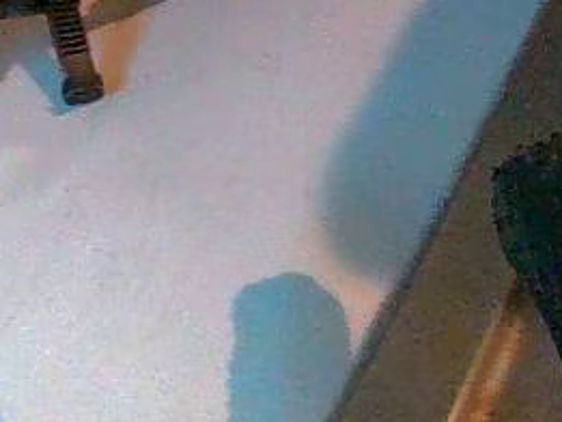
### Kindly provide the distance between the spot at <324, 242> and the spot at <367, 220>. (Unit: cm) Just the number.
1.0

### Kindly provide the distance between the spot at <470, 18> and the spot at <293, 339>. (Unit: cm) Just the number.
9.2

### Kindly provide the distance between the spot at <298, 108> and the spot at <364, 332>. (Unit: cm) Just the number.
6.8

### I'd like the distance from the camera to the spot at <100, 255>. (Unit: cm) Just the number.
20.5

